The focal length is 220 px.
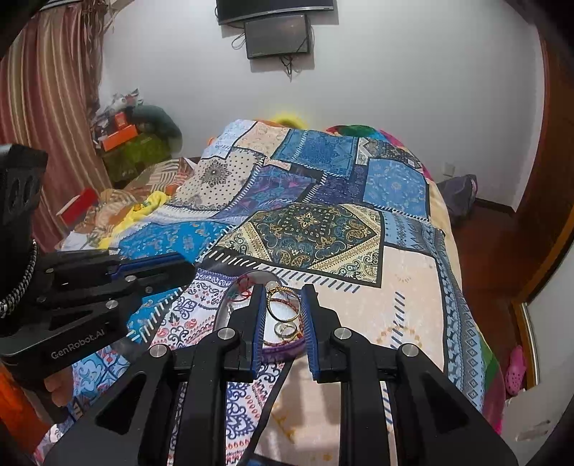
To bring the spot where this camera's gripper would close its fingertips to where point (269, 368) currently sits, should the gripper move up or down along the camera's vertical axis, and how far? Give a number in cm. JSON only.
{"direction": "down", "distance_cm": 8.9}

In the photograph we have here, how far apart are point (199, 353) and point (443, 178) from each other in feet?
5.940

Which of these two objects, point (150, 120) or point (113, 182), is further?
point (113, 182)

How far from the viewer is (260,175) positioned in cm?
61.7

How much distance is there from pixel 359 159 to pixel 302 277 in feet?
1.738

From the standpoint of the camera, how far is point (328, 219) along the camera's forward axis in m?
0.340

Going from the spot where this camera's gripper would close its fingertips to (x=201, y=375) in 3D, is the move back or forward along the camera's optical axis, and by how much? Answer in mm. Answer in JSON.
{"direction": "back", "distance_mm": 73}

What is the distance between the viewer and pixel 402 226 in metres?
0.322

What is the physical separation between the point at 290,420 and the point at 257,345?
0.422ft

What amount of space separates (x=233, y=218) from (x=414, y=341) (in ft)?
1.188

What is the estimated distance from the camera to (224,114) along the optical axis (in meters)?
1.396

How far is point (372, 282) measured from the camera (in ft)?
0.837

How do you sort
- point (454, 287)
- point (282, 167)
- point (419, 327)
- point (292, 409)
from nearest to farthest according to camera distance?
point (292, 409) → point (419, 327) → point (454, 287) → point (282, 167)

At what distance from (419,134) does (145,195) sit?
167.7 centimetres

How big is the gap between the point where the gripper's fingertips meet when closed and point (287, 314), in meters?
0.095

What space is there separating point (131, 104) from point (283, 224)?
174.6cm

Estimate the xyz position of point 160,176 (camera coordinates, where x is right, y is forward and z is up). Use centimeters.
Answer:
(-62.9, 102.3, 32.3)

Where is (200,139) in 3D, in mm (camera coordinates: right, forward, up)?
(-631, 1569, 781)

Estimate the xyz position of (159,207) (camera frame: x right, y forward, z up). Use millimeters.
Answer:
(-352, 583, 89)

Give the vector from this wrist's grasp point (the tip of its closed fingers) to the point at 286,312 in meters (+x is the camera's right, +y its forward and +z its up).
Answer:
(0.006, 0.087, -0.040)

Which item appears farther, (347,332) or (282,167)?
(282,167)

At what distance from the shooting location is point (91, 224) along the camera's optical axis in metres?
0.715

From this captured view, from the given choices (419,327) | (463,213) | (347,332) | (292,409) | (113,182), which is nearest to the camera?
(347,332)

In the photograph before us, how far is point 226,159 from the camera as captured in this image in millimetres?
648

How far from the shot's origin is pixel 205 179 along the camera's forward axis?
617 millimetres

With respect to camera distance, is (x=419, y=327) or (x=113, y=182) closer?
(x=419, y=327)

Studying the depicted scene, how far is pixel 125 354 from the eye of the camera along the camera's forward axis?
0.197 metres
